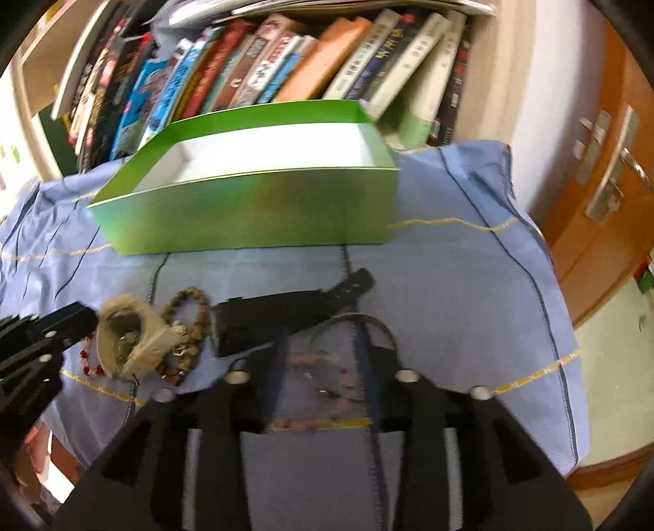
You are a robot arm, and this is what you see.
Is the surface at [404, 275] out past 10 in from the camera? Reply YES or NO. NO
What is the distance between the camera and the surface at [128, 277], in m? 0.19 m or so.
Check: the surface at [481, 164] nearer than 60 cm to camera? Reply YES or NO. YES
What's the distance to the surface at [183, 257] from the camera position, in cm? The surface at [183, 257] sits about 21 cm away.
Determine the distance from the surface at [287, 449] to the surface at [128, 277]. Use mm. Straight line: 211 mm.
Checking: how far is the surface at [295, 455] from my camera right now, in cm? About 11 cm.
